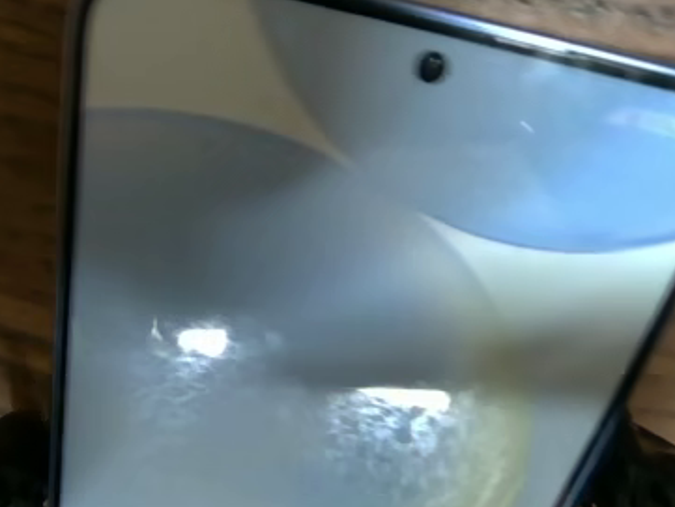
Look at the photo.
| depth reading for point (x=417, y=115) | 0.067 m |
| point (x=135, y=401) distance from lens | 0.082 m |
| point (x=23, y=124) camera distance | 0.075 m |
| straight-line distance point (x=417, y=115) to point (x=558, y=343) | 0.034 m |
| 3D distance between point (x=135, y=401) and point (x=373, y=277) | 0.037 m |
